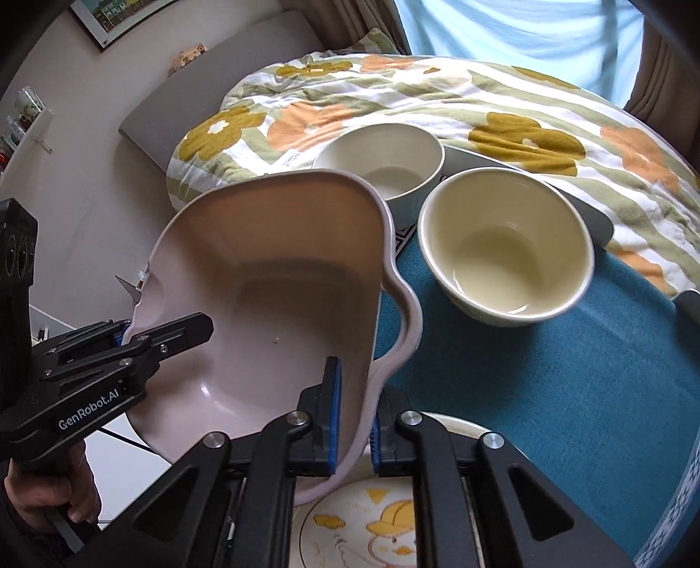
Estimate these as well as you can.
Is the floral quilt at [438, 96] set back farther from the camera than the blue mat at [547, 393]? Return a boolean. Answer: true
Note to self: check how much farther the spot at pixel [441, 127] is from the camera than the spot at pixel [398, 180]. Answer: ~23.8cm
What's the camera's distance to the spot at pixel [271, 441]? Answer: ~6.6cm
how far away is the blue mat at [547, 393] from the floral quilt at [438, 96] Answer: ~76.3cm
